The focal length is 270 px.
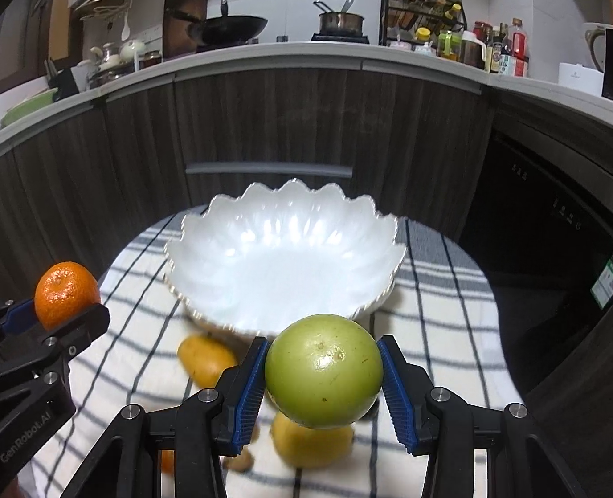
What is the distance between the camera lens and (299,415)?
0.082 meters

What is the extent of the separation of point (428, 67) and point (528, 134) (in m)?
0.319

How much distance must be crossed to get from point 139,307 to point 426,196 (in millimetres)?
829

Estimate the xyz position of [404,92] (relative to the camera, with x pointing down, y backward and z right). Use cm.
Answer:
(-44.2, -64.3, 26.4)

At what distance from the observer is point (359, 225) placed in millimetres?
376

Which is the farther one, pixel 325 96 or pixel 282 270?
pixel 325 96

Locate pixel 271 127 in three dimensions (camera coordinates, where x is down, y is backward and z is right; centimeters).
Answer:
(-36.8, -77.2, -11.0)

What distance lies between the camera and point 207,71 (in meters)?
0.675

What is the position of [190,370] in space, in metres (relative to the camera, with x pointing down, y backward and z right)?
(0.108, -0.217, -0.108)

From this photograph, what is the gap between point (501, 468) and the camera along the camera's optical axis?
3.9cm

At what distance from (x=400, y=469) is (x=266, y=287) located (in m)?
0.253

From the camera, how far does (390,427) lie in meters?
0.194

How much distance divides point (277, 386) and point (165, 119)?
3.195ft

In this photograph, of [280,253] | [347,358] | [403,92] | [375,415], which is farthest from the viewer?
[403,92]

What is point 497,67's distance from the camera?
1.955 feet

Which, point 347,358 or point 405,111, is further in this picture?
point 405,111

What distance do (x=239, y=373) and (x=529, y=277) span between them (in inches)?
23.89

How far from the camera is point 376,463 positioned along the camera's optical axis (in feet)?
0.552

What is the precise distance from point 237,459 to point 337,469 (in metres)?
0.080

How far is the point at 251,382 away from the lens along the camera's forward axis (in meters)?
0.082

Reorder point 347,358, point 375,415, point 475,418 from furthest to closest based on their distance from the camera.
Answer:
point 375,415, point 347,358, point 475,418

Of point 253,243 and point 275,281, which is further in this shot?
point 253,243

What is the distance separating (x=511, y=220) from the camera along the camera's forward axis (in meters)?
0.527
